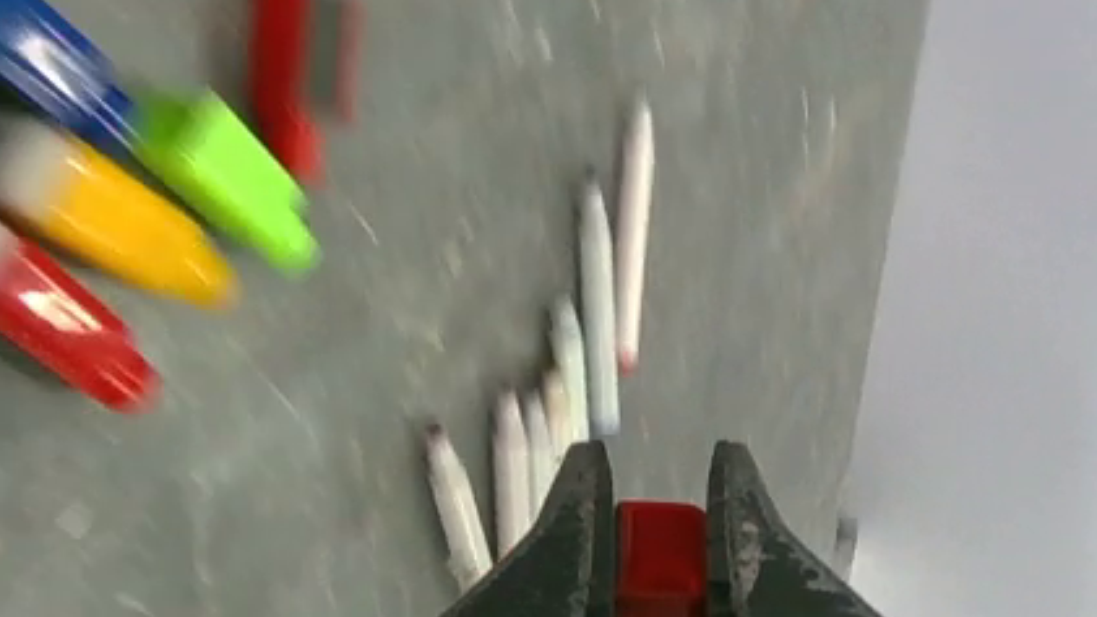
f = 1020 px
[request] If you measured the green cap with a tape, what would you get along its longest side? Measure in centimeters. No need to be exact.
[reply] The length of the green cap is about 4 cm.
[request] Give me the range from the camera to the green cap. Measure in centimeters. No need to be exact.
[reply] The depth at the green cap is 15 cm.
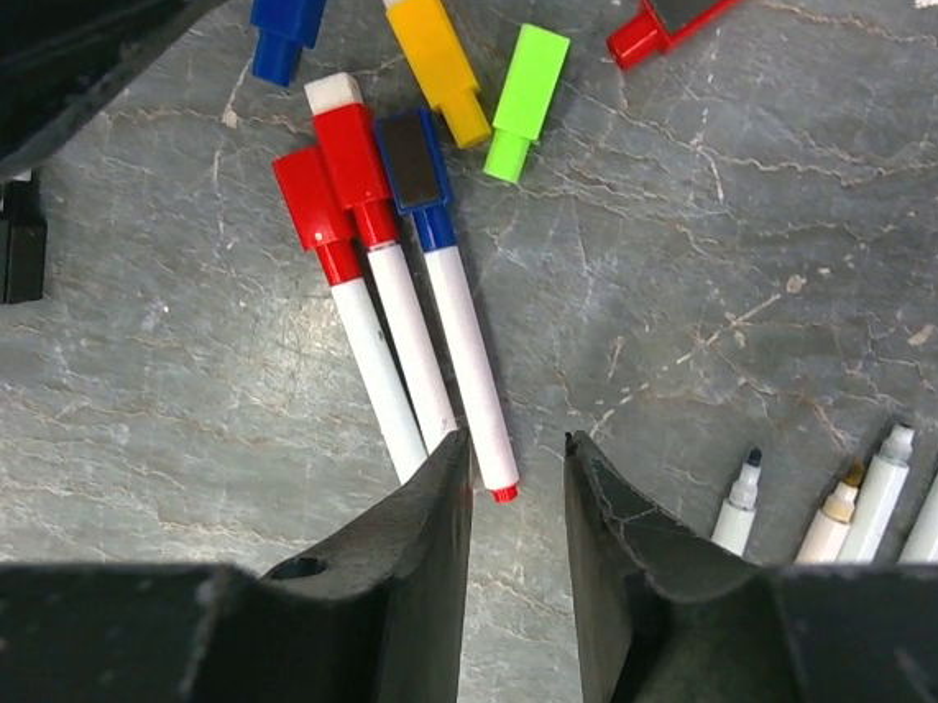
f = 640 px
[request] Give me the range from the camera to the yellow cap at (421, 23). Measure in centimeters. No need to be exact.
[reply] The depth at the yellow cap at (421, 23) is 15 cm.
